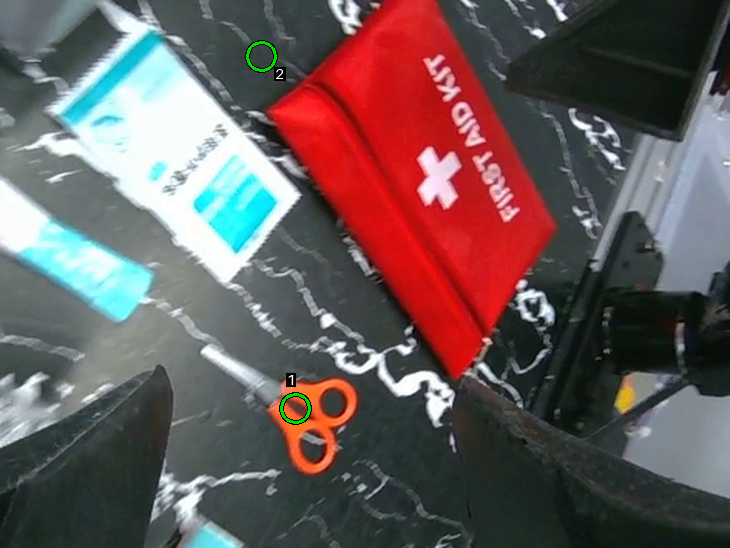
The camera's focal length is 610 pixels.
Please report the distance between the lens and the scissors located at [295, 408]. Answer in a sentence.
As far as I can tell, the scissors located at [295, 408] are 11.6 in from the camera.
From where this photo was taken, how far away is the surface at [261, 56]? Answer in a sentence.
Relative to the camera, the surface at [261, 56] sits at a depth of 11.4 in.
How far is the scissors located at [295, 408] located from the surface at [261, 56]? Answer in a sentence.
In the real scene, the scissors located at [295, 408] and the surface at [261, 56] are separated by 6.7 in, point to point.
